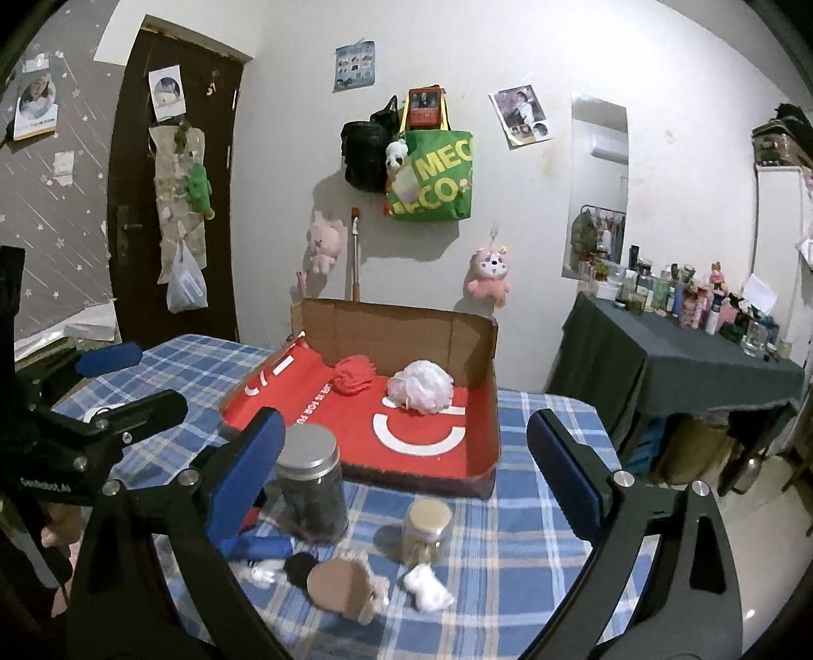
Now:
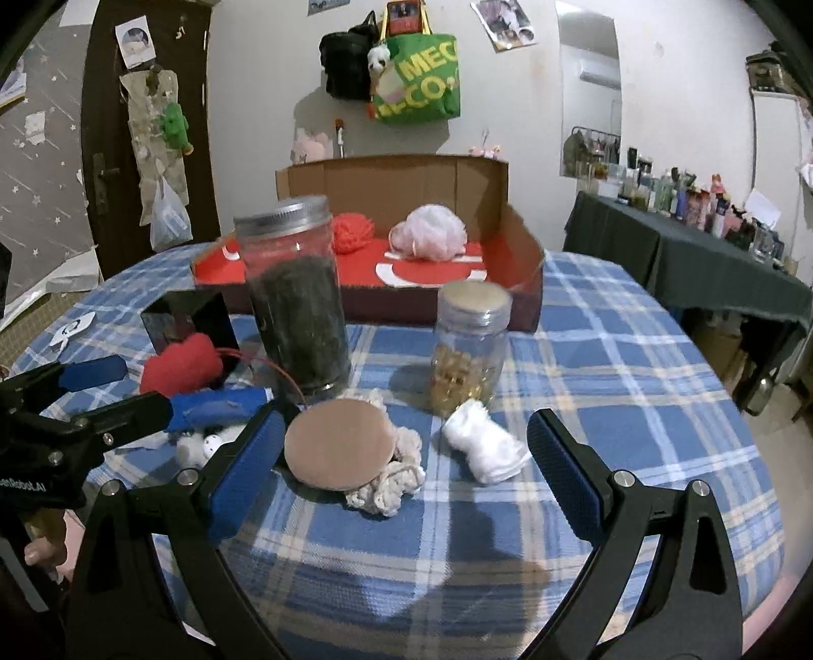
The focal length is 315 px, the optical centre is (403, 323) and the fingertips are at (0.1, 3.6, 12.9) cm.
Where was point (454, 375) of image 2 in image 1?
[416, 545]
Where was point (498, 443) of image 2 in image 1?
[434, 594]
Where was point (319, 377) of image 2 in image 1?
[327, 532]
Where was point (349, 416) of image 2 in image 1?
[347, 575]
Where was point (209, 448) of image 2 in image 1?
[254, 574]
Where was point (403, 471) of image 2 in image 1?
[374, 605]
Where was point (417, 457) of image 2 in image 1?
[385, 593]
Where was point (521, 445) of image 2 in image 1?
[449, 595]
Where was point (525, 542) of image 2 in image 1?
[441, 646]
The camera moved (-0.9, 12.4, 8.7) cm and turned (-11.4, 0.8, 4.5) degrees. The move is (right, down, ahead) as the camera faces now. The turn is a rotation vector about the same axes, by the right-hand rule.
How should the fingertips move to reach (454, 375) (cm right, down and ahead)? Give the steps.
Same point in image 1: (416, 545)
Lens distortion: too large to triangulate
Depth ~ 17.2 cm
Right of the camera = (x - centre x) * depth / focal length = (454 - 403) * 17.2 / 315 = 2.8 cm
Down from the camera = (y - centre y) * depth / focal length = (375 - 323) * 17.2 / 315 = 2.8 cm
From the fingertips = (right, down, depth) - fingertips = (2.8, 2.8, 17.2) - (0.1, 3.6, 12.9) = (2.7, -0.8, 4.3) cm
Between the fingers? no
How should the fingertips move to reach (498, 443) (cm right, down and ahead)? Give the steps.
Same point in image 1: (434, 594)
Lens distortion: too large to triangulate
Depth ~ 14.9 cm
Right of the camera ~ 4.9 cm
Down from the camera ~ 6.2 cm
From the fingertips = (right, down, depth) - fingertips = (4.9, 6.2, 14.9) - (0.1, 3.6, 12.9) = (4.8, 2.6, 2.0) cm
Between the fingers? no
